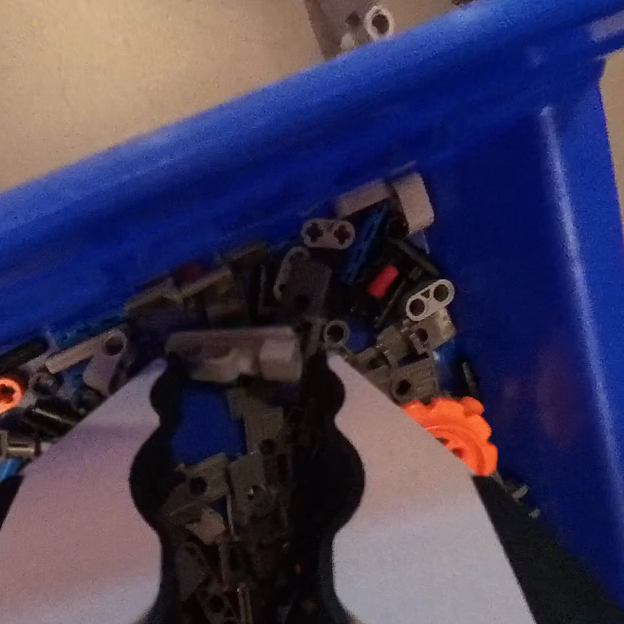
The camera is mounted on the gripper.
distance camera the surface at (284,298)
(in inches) 6.0 in.
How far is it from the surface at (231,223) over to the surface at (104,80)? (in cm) Looks like 7.7 cm.
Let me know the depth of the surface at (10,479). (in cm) About 8.3 cm.
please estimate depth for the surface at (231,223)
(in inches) Maybe 3.6 in.
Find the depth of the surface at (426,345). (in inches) Estimated at 6.7 in.
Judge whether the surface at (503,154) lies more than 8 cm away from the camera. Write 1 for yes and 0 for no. 1
